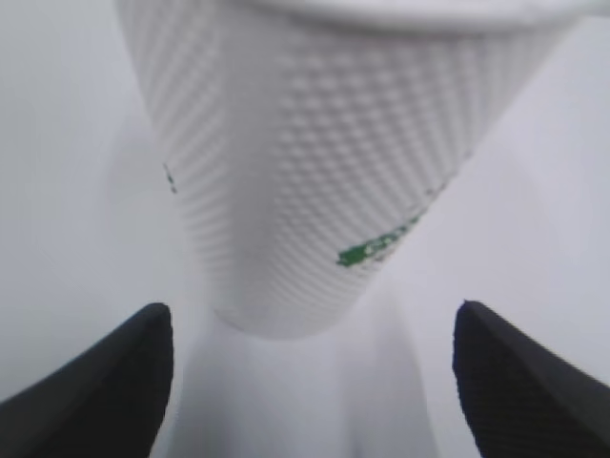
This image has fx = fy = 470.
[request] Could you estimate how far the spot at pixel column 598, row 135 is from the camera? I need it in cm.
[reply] 22.3
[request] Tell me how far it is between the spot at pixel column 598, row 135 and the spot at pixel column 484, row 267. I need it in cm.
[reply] 11.1
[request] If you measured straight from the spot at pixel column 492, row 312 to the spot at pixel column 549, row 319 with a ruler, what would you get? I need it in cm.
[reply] 5.8
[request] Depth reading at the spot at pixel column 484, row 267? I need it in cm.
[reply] 16.4
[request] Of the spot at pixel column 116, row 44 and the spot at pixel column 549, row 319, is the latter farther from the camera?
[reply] no
